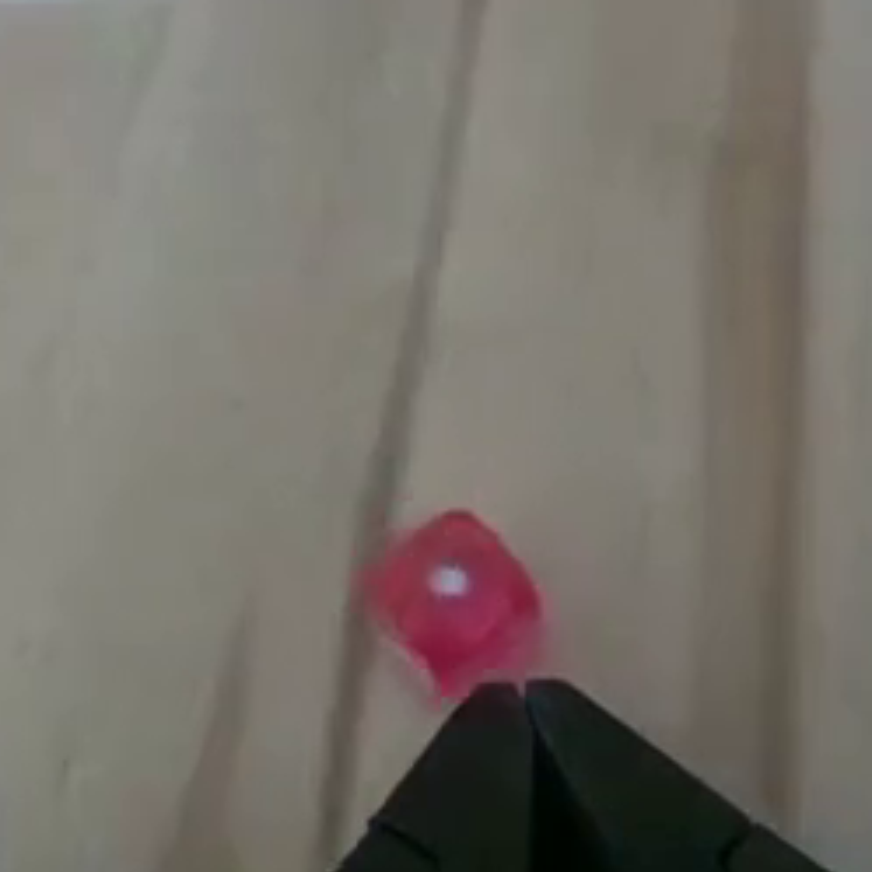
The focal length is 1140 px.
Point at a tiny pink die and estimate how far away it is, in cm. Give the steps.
Location: (460, 597)
Endpoints: (403, 650), (516, 562)
Apparent size = sqrt((516 - 403)**2 + (650 - 562)**2) = 143 px
Actual size ~ 1.5 cm
Depth = focal length * actual size / apparent size = 1140 * 1.5 / 143 = 12.0 cm
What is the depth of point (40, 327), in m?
0.14
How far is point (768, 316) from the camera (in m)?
0.13
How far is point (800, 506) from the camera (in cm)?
12.2
